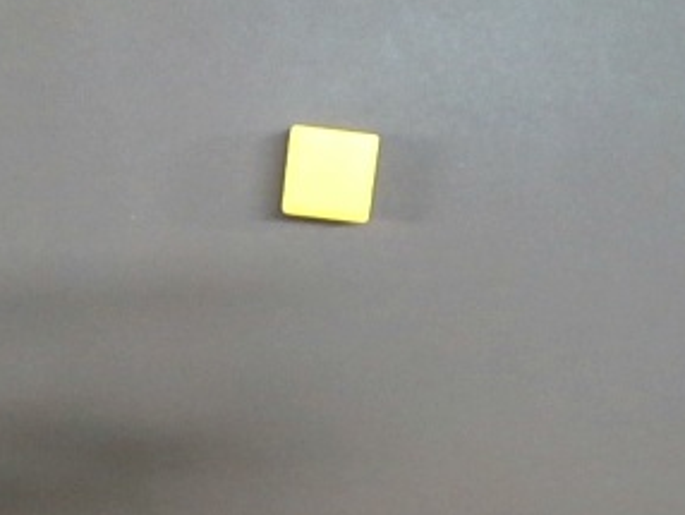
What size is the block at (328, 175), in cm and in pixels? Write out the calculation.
Real size ≈ 5.4 cm
Endpoints: (323, 224), (334, 128)
Apparent size = sqrt((334 - 323)^2 + (224 - 128)^2) = 97 px
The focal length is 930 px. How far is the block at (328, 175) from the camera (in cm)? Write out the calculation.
Depth = focal length * real size / apparent size = 930 * 5.4 / 97 = 51.8 cm
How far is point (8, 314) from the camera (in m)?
0.59
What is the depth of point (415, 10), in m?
0.54
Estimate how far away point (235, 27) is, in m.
0.55
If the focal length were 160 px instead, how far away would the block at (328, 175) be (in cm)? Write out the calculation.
Depth = focal length * real size / apparent size = 160 * 5.4 / 97 = 8.9 cm
